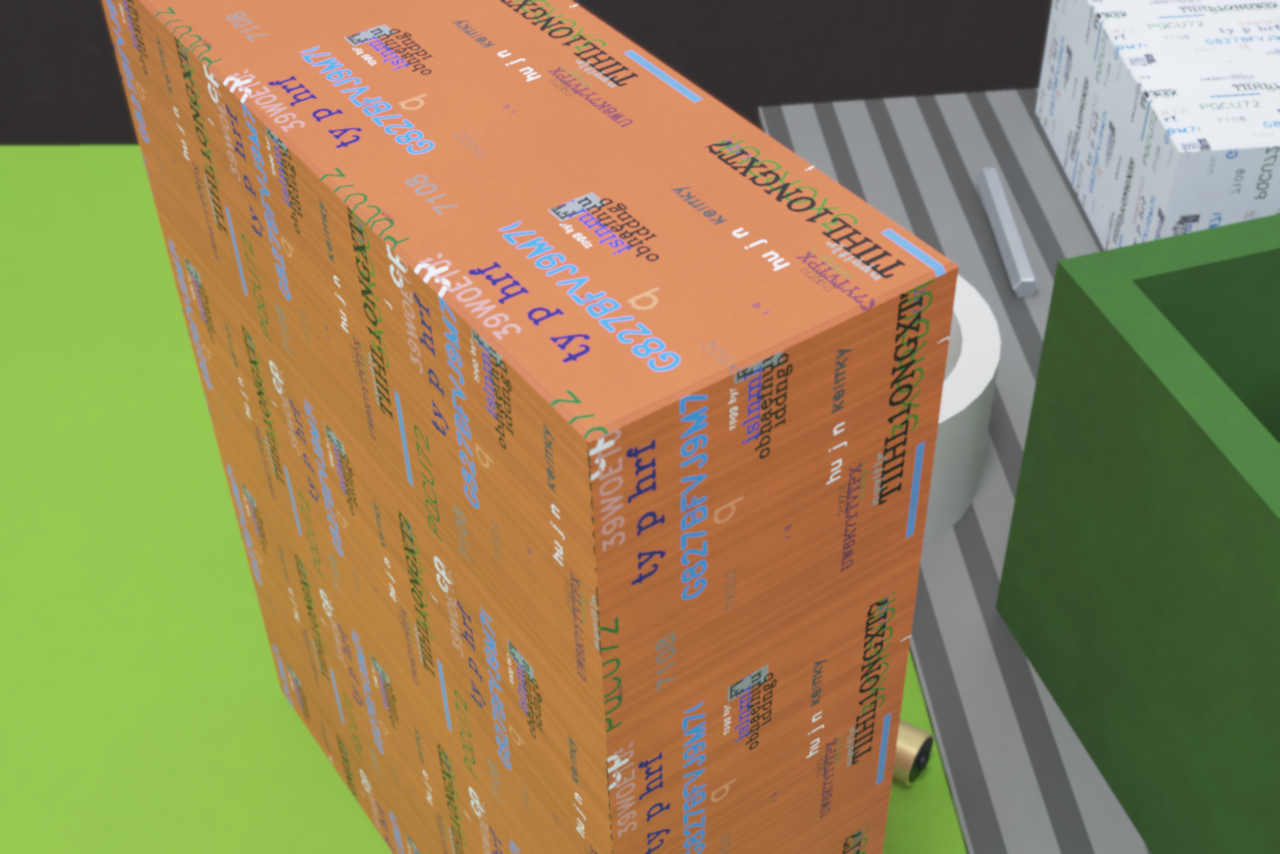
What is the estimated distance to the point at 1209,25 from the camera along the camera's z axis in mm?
570

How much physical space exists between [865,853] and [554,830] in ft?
0.224

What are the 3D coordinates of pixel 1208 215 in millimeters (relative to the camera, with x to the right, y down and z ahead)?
(183, -68, 529)

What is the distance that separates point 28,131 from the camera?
1.006 meters

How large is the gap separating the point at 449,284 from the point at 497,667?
0.246 feet

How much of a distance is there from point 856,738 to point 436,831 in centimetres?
11.4

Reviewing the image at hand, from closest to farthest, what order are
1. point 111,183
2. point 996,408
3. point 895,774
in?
point 895,774 → point 996,408 → point 111,183

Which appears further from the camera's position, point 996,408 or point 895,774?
point 996,408

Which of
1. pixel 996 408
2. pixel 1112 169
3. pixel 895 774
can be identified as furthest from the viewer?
pixel 1112 169

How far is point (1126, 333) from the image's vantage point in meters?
0.363

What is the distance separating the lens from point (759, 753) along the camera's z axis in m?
0.270

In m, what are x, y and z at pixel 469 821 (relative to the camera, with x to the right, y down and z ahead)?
(-0.034, 0.079, 0.330)

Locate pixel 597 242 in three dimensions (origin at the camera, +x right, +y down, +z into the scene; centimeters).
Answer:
(-0.6, -2.6, 23.2)

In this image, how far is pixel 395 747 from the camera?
14.14 inches

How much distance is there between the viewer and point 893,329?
226 mm

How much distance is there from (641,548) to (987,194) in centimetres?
42.0

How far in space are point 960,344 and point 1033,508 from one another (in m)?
0.073

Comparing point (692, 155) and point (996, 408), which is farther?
point (996, 408)

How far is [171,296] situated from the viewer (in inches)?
23.08

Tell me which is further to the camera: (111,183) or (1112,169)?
(111,183)

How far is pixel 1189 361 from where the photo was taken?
35.5 cm

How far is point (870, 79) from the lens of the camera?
37.91 inches

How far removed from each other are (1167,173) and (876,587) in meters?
0.310
